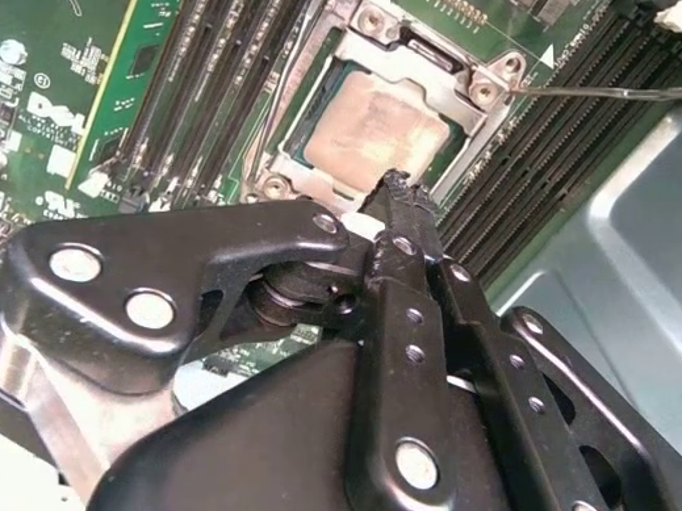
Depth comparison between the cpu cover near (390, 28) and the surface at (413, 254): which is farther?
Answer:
cpu cover near (390, 28)
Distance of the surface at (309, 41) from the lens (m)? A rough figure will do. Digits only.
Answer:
0.17
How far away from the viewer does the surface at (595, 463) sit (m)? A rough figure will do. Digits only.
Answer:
0.10
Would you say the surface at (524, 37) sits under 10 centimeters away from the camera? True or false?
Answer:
false
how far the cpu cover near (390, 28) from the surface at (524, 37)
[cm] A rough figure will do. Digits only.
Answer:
5
